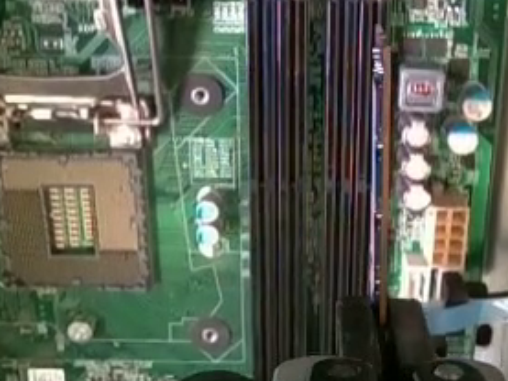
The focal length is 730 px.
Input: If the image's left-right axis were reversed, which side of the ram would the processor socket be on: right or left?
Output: right
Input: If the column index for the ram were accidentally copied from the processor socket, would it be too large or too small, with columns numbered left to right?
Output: too small
